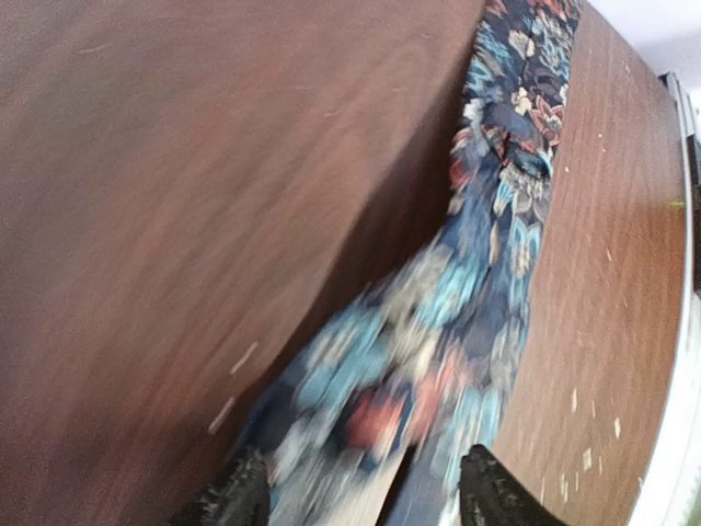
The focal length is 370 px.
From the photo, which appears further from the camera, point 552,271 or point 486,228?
point 552,271

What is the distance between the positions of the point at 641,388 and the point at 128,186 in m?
0.288

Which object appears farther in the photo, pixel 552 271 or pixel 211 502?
pixel 552 271

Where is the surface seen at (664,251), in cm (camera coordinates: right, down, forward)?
(22.7, -1.7, 21.0)

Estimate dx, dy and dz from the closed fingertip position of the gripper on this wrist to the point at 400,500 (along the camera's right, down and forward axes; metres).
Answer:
(0.013, 0.026, 0.018)

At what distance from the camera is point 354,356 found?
0.366ft

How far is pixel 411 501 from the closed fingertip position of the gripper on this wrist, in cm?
3.7

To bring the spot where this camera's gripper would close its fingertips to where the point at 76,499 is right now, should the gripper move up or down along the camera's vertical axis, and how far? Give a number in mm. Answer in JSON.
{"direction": "down", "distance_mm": 25}

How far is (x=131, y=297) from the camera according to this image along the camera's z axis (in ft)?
0.342

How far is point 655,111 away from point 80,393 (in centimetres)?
45.2

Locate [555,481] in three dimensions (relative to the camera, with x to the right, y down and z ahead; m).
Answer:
(0.099, 0.104, 0.148)

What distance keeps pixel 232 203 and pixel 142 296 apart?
4.4 cm

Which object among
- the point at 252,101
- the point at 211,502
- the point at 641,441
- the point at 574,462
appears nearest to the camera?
the point at 211,502

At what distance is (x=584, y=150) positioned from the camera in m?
0.189

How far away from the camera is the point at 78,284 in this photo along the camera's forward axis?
3.87 inches

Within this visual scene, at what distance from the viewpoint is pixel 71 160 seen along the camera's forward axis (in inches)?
4.00

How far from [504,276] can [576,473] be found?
0.399ft

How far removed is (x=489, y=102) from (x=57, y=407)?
21.6 cm

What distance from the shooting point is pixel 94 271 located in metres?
0.101

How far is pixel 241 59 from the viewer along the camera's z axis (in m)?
0.128

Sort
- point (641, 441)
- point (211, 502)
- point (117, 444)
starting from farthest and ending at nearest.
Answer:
point (641, 441) > point (117, 444) > point (211, 502)

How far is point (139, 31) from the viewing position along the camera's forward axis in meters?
0.115

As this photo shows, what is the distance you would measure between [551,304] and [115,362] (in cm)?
18.1

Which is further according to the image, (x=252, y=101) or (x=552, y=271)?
(x=552, y=271)

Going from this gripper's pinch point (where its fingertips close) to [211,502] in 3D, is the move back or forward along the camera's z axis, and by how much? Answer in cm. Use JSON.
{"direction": "back", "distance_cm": 3.1}

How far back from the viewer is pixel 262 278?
4.70 inches

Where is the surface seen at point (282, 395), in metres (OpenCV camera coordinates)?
(-0.024, 0.037, 0.106)
